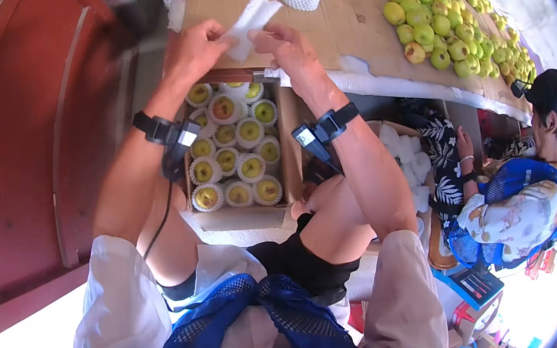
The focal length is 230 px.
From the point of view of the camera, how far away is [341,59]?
0.45 m

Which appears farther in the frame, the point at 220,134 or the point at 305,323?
the point at 220,134

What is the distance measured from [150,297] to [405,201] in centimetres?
39.4

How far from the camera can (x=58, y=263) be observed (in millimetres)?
347

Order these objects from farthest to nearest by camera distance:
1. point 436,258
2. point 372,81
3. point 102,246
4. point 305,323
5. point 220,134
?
point 436,258 → point 220,134 → point 372,81 → point 305,323 → point 102,246

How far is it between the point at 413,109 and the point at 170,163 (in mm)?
891

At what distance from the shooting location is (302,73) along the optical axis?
0.29m

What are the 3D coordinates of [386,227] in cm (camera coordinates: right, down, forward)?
(16.3, 7.9, 30.9)

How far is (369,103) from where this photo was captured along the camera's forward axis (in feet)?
2.73

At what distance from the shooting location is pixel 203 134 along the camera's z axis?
1.942 ft

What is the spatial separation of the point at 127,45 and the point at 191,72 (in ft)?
2.67

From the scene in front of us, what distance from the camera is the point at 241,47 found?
340 millimetres

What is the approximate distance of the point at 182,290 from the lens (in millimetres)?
401

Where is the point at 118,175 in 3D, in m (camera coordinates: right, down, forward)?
(-0.199, 0.004, 0.237)

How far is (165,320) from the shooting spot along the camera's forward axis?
25.5 centimetres

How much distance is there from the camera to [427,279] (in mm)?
222

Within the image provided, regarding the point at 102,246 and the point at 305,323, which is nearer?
the point at 102,246

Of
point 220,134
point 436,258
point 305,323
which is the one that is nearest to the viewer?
point 305,323

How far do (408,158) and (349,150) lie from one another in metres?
0.50

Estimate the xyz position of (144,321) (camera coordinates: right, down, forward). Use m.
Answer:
(-0.158, 0.190, 0.206)

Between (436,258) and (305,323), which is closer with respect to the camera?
(305,323)

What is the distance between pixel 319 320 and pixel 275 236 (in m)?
0.57

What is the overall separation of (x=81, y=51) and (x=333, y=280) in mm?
908
